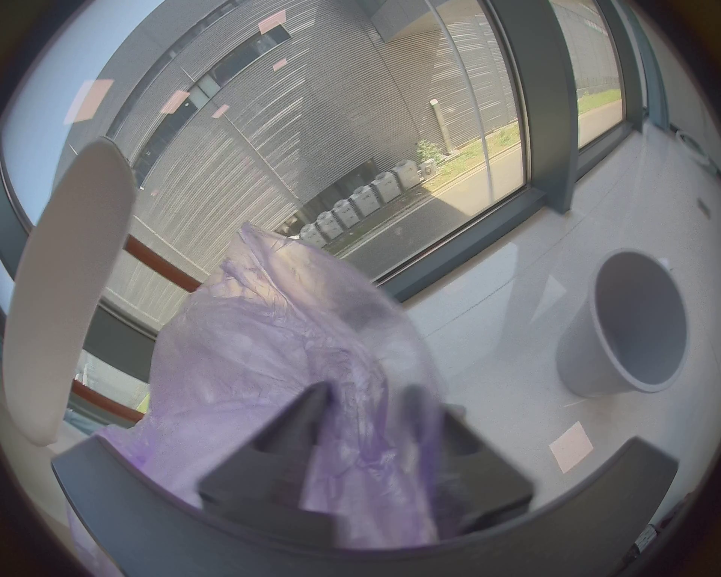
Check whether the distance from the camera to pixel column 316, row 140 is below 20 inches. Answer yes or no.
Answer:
yes
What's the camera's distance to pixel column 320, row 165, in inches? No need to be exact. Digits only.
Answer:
15
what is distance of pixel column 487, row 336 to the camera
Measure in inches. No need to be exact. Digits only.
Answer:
17
